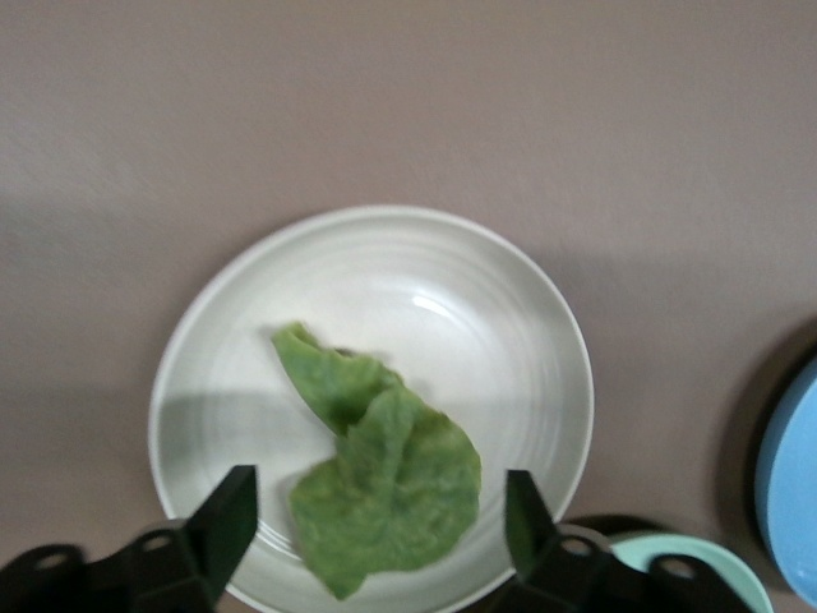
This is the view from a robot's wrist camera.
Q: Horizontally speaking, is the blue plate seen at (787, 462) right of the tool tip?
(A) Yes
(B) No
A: (A)
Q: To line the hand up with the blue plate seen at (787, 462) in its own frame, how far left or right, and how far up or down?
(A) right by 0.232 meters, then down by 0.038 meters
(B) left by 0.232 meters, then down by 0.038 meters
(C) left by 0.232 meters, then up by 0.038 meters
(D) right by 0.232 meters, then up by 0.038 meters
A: (A)
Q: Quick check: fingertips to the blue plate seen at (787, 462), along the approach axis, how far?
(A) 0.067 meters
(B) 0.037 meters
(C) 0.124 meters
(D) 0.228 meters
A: (C)
